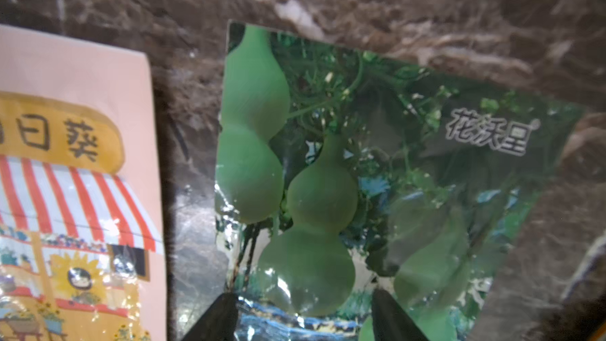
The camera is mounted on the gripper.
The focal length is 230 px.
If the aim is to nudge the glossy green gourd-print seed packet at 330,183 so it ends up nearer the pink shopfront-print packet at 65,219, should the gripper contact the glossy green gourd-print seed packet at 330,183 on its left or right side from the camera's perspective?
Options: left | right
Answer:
right
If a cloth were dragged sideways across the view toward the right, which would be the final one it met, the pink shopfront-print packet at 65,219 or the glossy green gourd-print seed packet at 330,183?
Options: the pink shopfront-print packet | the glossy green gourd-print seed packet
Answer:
the glossy green gourd-print seed packet
